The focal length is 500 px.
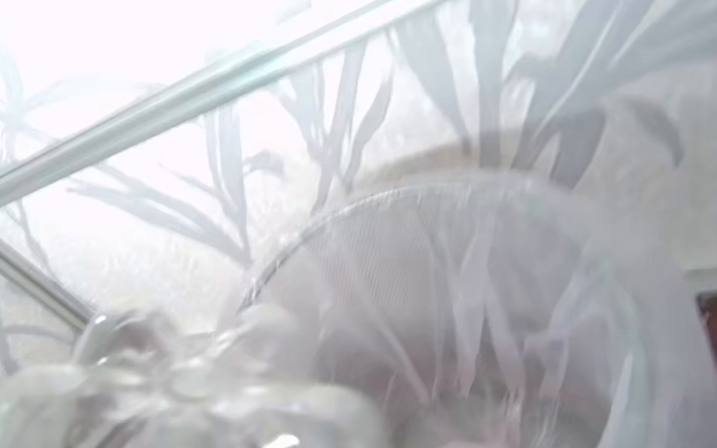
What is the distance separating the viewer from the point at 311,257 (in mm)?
423

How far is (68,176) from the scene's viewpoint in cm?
57.3

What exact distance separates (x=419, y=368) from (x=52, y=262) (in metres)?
0.587

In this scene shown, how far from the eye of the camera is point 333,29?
42.5 centimetres

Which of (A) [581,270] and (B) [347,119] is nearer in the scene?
(A) [581,270]

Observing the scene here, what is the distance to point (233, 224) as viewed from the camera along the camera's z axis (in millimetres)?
616

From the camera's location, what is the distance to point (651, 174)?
1.728 feet

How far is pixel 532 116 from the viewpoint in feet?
1.602

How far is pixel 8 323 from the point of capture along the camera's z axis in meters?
0.696

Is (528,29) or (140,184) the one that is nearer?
(528,29)

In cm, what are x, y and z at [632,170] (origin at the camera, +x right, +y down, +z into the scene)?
(22.9, -4.1, 52.4)

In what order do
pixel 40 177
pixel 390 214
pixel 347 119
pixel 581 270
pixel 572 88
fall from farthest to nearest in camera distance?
pixel 40 177, pixel 347 119, pixel 572 88, pixel 390 214, pixel 581 270

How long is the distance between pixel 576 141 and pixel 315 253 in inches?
9.83

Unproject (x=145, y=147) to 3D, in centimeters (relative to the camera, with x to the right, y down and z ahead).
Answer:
(-24.4, -8.3, 53.6)

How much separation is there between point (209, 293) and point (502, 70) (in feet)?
1.599

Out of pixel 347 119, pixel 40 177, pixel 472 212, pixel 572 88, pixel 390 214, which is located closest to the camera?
pixel 472 212

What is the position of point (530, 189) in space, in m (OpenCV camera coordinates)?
(0.100, -0.019, 0.351)

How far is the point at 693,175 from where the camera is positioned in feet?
1.718

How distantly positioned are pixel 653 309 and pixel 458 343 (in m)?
0.243

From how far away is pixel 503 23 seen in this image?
432mm

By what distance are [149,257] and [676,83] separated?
0.594 meters

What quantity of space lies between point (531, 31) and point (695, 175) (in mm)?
201

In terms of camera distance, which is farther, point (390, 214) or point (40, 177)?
point (40, 177)
